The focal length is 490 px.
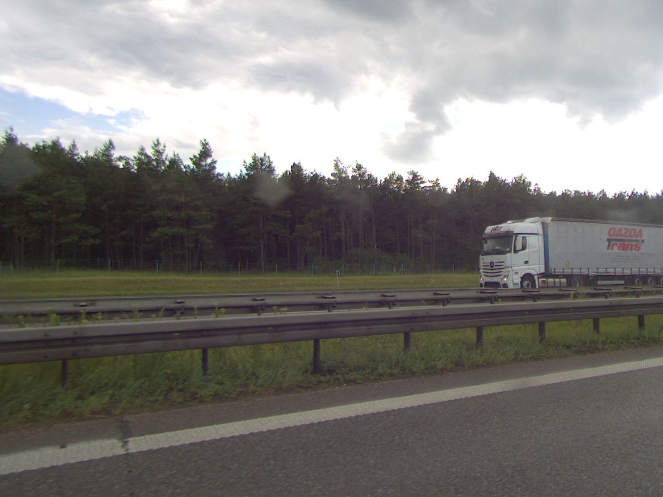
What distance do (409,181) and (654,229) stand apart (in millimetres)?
31720

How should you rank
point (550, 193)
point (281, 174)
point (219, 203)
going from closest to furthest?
1. point (219, 203)
2. point (281, 174)
3. point (550, 193)

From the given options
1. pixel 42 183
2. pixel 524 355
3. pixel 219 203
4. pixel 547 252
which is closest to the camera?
pixel 524 355

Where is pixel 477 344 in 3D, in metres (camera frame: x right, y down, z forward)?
(2.10, 1.34, 6.89)

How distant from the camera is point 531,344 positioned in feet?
22.8

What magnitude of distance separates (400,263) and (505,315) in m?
51.2

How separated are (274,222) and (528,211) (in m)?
35.7

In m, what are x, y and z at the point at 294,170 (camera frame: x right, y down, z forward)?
(-4.12, -8.64, 57.26)

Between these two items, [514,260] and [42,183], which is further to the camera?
[42,183]

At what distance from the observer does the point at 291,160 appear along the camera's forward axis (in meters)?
59.4

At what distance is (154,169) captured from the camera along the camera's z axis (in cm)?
4944

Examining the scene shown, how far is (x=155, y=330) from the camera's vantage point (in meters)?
5.24

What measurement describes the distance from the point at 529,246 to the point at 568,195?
55.8 metres

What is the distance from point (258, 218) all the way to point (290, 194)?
28.4ft

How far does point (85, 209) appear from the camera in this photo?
55.6 m

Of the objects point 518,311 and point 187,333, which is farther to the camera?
point 518,311

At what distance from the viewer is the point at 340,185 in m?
55.9

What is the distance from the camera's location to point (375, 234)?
230ft

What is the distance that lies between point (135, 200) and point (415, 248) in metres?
37.1

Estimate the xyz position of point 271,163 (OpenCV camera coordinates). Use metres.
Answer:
(-6.63, -9.15, 56.32)

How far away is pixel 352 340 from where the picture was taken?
749 cm

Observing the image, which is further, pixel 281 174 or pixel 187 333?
pixel 281 174

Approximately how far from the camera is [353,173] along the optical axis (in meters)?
54.1
